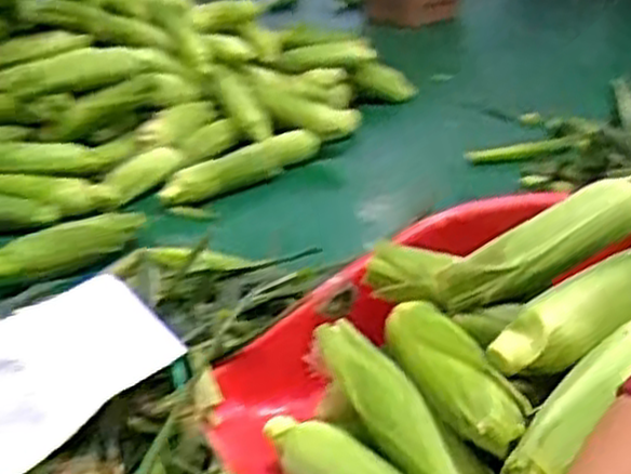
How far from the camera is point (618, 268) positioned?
68.8 centimetres

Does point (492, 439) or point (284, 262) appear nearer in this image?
point (492, 439)

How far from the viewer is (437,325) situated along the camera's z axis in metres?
0.712

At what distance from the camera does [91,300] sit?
823 mm

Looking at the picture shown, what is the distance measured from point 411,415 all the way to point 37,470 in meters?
0.314

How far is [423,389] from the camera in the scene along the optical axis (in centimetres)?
67.9

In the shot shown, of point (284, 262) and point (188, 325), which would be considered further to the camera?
point (284, 262)

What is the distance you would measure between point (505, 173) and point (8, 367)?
106.5 cm

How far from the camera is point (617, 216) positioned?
2.493 ft

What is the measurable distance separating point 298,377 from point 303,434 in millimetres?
132

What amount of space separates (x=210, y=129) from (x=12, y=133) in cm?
34.3

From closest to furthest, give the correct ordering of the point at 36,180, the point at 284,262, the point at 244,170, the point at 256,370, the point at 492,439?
the point at 492,439
the point at 256,370
the point at 284,262
the point at 36,180
the point at 244,170

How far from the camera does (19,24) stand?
143.9cm

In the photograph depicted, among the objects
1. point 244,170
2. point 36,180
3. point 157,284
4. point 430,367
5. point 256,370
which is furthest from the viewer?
point 244,170

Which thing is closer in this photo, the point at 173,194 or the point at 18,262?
the point at 18,262

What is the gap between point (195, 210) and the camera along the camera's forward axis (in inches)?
52.95

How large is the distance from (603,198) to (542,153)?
0.904m

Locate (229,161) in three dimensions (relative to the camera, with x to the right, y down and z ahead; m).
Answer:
(-0.149, -0.130, 1.474)

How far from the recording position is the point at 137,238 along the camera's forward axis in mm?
1213

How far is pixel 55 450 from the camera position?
71.6cm

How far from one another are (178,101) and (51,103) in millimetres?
233

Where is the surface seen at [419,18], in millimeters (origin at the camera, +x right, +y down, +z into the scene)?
(350, -732, 2851)

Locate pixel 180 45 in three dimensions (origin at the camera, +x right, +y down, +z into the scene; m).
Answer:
(-0.258, -0.366, 1.630)
